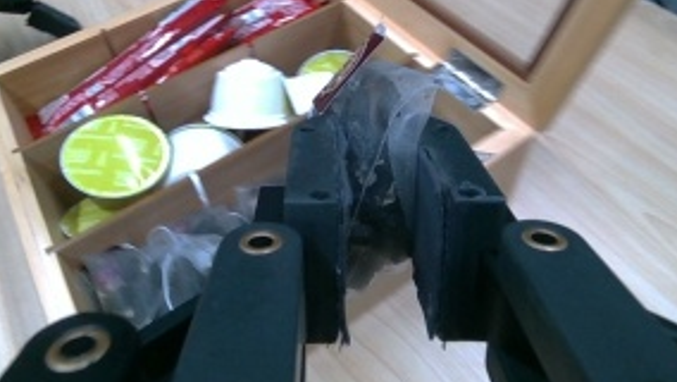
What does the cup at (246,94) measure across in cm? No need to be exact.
Just about 4cm.

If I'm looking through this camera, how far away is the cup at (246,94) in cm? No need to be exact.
Roughly 29cm.

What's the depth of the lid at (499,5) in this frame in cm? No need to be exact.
The depth is 27cm.

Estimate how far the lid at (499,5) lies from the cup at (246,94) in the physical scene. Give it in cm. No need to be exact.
Somewhere around 14cm.

